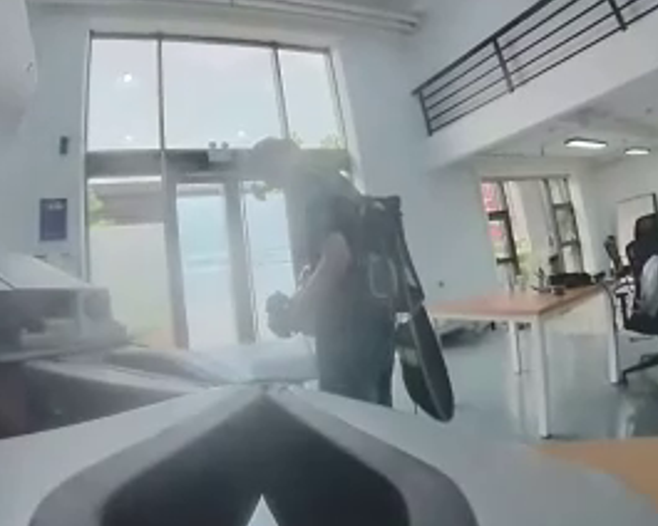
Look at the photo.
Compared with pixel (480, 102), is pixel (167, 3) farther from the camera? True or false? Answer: false
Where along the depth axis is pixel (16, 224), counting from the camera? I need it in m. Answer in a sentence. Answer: From the viewpoint of this photo, pixel (16, 224) is 3.95 m away.
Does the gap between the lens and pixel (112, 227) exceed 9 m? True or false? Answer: false
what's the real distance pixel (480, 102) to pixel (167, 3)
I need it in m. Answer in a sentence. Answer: Pixel (167, 3) lies at a distance from pixel (480, 102) of about 5.76 m.
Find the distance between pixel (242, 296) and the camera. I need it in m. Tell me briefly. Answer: Pixel (242, 296) lies at roughly 5.91 m from the camera.
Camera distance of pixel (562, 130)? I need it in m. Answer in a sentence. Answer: From the look of it, pixel (562, 130) is 6.11 m from the camera.
